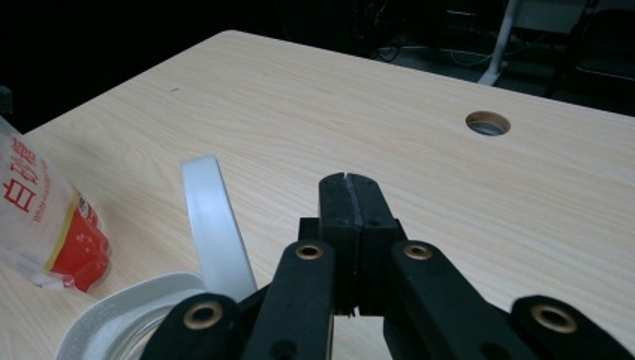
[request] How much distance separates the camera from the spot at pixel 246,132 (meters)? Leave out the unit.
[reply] 0.419
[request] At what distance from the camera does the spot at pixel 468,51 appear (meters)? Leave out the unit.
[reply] 1.717
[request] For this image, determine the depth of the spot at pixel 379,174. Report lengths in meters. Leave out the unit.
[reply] 0.345
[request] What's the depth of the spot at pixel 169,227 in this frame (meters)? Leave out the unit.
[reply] 0.323
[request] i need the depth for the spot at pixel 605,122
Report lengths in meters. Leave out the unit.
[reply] 0.368
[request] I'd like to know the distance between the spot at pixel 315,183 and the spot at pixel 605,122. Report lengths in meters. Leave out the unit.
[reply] 0.339
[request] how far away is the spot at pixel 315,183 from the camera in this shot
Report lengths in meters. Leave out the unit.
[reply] 0.344
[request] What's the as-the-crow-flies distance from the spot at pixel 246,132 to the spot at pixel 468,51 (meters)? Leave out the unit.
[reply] 1.692
